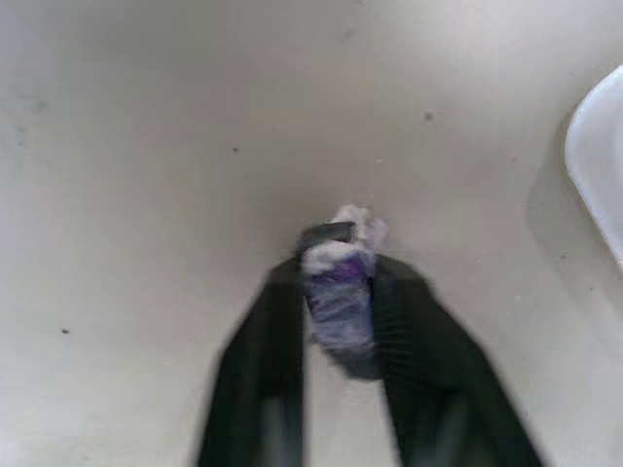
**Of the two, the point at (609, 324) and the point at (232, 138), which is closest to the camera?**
The point at (232, 138).

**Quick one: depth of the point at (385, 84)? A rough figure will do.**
10 cm.

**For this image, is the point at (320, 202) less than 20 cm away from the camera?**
Yes.

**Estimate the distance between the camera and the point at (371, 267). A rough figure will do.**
9 cm.

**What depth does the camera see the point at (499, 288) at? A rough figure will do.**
12 cm.

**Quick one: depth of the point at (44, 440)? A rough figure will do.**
11 cm.

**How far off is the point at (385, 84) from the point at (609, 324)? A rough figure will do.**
11 cm.

